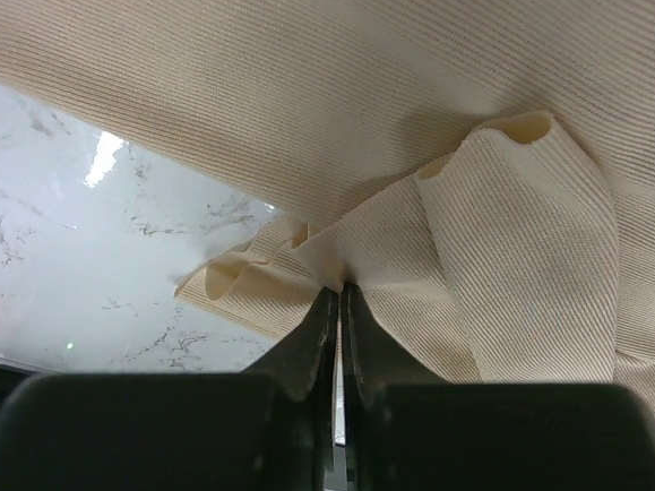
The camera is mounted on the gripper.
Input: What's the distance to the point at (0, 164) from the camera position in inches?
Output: approx. 4.6 in
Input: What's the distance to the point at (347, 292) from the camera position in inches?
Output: approx. 5.3 in
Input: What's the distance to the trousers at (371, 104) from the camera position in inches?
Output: approx. 3.5 in
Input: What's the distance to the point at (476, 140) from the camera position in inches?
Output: approx. 3.5 in
